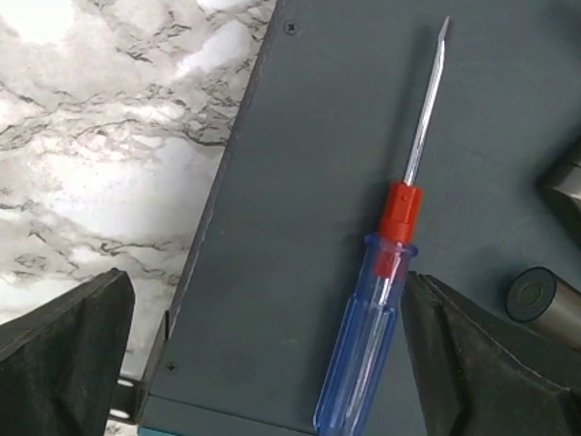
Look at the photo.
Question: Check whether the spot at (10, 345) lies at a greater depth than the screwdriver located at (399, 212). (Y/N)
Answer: N

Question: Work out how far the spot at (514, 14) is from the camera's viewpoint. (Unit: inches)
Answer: 9.7

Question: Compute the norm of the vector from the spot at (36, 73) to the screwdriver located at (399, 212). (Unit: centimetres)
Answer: 17.8

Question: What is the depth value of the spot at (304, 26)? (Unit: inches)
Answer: 8.9

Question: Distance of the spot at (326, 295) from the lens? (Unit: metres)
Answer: 0.245

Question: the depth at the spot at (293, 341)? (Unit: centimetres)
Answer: 24.4

